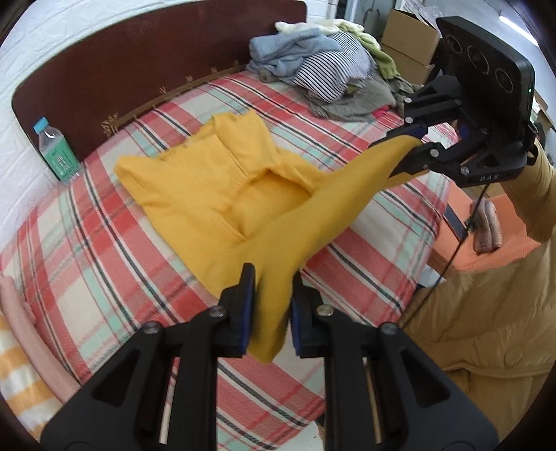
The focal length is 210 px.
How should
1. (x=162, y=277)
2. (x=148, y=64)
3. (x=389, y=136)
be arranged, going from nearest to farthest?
(x=389, y=136) → (x=162, y=277) → (x=148, y=64)

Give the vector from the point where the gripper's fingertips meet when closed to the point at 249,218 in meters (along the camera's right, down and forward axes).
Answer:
(-0.025, -0.035, 0.134)

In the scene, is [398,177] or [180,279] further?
[180,279]

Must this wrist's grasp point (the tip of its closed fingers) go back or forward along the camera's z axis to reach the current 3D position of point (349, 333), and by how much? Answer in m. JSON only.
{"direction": "back", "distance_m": 0.066}

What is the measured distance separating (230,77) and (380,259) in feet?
1.76

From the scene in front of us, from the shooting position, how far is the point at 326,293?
0.755ft

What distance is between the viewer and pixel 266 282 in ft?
0.32

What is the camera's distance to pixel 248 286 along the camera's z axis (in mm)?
97

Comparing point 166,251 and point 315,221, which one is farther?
point 166,251

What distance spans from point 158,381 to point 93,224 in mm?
315

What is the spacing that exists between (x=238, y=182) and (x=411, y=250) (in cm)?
27.1

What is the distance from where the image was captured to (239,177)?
29.6cm

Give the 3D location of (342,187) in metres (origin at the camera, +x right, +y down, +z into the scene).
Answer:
(0.042, -0.018, 0.117)

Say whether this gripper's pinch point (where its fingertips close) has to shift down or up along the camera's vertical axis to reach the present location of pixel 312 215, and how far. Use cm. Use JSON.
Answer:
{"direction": "up", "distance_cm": 3.6}

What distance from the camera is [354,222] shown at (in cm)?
27.9

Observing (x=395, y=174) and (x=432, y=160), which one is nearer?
(x=432, y=160)

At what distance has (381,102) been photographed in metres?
0.41

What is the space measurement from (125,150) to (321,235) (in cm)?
39.4

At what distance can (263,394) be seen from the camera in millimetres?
169

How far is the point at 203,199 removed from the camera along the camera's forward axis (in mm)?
254

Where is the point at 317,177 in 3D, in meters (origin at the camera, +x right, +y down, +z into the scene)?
(0.066, -0.057, 0.291)

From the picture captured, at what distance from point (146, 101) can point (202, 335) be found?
1.672ft

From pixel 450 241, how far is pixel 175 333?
0.70m

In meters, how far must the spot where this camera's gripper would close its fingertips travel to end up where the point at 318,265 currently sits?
0.13

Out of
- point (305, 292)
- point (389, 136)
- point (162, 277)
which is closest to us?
point (305, 292)

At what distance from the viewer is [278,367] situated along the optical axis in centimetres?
18.5

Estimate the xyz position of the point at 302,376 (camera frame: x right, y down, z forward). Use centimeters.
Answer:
(3.6, 17.0, 18.1)
